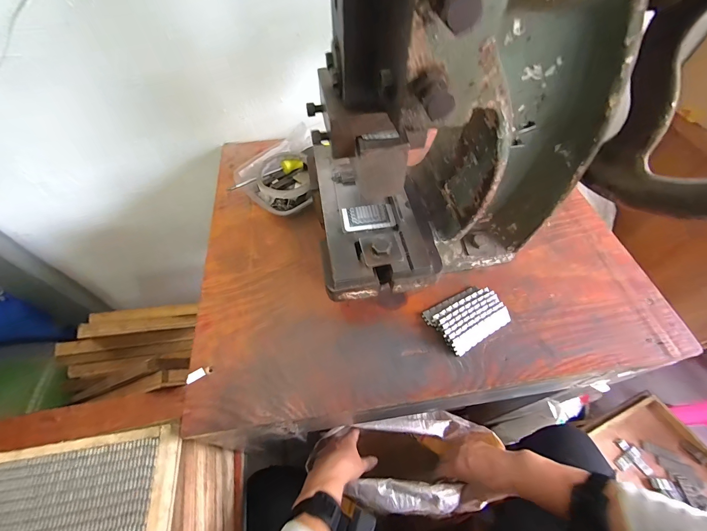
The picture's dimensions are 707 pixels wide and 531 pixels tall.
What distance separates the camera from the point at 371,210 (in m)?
0.360

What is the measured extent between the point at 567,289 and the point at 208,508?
1.812ft

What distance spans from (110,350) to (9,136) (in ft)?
1.525

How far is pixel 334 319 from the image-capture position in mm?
395

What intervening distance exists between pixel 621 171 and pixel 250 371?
455 millimetres

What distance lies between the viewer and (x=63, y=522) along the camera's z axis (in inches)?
12.29

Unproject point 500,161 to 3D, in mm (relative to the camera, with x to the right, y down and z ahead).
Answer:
(131, -93, 280)

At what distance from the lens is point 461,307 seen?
39.2 cm

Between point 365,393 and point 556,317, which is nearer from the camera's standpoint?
point 365,393

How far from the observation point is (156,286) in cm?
86.6

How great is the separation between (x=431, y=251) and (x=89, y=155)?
69.0 centimetres

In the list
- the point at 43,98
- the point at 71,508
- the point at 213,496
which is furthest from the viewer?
the point at 43,98

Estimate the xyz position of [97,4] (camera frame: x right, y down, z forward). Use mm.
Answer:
(-342, -349, 420)

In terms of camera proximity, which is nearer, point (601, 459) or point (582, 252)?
point (582, 252)

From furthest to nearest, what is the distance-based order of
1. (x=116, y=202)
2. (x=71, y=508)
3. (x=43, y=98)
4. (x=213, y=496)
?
(x=116, y=202)
(x=43, y=98)
(x=213, y=496)
(x=71, y=508)

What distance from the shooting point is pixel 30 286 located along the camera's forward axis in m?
0.770

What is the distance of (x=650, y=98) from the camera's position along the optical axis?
293 mm

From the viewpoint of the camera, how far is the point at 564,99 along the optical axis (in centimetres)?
31.3

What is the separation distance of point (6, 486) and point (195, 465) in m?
0.180

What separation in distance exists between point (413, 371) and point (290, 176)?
13.90 inches

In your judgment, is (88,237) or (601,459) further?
(88,237)

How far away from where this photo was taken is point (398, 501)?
19.57 inches

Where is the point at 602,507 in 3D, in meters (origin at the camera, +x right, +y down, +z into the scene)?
(0.275, 0.267, 0.347)
